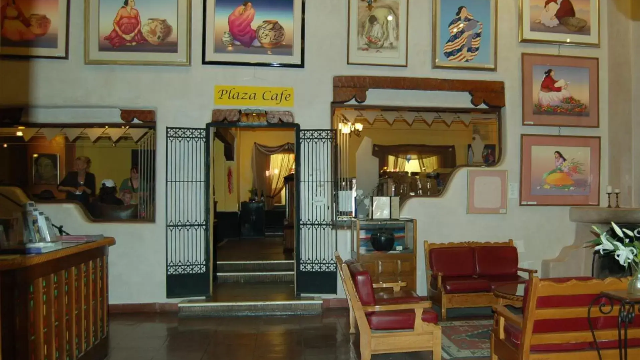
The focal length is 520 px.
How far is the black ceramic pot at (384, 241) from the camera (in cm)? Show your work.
Edges: (370, 241), (395, 241)
Real size: about 34.6 cm
Size in the image = 395 - 370 = 25 px
Depth = focal length * real size / size in the image = 520 * 34.6 / 25 = 719.7 cm
